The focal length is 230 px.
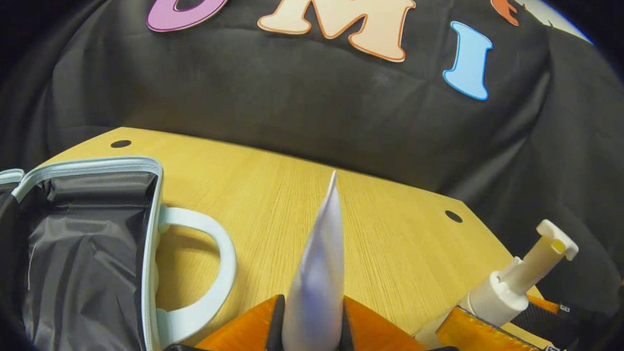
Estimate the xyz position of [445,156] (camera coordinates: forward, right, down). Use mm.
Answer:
(570, 376, -73)

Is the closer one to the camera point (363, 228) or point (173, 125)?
point (363, 228)

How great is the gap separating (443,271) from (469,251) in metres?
0.139

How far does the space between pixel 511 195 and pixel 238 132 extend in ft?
2.608

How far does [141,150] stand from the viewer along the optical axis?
1.370ft

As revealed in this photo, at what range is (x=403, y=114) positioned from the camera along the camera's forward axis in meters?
0.521

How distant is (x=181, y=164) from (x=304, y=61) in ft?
1.179

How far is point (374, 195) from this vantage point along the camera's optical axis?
18.91 inches

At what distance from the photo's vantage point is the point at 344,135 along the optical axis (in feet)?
1.794

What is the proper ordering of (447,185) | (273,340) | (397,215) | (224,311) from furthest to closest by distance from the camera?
1. (447,185)
2. (397,215)
3. (224,311)
4. (273,340)

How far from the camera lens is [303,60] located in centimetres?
46.1

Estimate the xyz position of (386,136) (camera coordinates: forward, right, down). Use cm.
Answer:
(54.6, 18.4, -11.5)

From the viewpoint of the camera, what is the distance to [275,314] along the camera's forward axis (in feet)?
0.333

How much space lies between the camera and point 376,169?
58.6cm

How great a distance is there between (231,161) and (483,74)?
2.397ft

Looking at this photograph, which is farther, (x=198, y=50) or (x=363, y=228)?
(x=198, y=50)

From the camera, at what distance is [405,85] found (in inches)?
19.28
